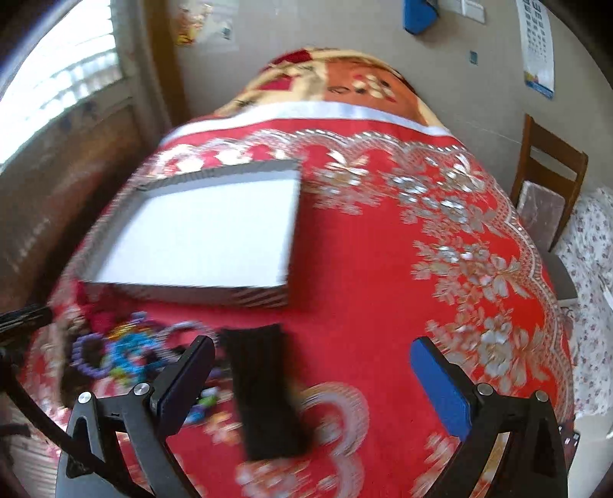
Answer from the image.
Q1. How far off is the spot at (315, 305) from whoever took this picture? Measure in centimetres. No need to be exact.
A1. About 22 cm.

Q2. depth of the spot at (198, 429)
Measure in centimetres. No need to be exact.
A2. About 15 cm.

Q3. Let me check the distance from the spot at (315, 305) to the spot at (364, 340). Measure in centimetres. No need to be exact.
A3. About 6 cm.

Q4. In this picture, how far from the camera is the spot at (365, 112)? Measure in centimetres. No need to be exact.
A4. About 39 cm.

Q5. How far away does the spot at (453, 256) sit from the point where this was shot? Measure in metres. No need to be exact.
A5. About 0.24 m.

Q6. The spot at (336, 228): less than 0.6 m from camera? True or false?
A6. True.

